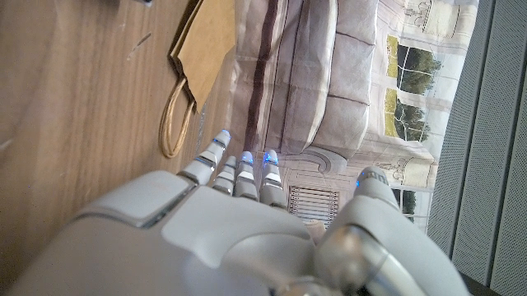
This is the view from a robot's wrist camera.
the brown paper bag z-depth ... 24.2cm
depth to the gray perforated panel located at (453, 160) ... 122.3cm
